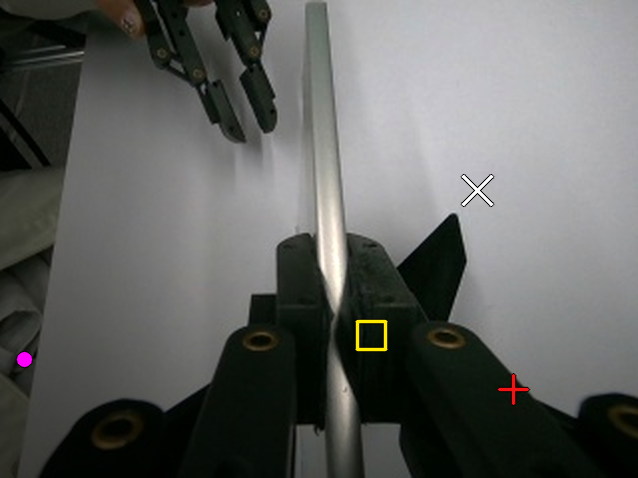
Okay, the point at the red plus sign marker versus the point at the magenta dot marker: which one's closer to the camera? the point at the red plus sign marker
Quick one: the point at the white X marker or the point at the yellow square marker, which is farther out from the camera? the point at the white X marker
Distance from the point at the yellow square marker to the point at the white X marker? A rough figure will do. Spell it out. twenty-two centimetres
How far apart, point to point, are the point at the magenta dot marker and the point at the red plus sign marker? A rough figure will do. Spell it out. thirty-nine centimetres
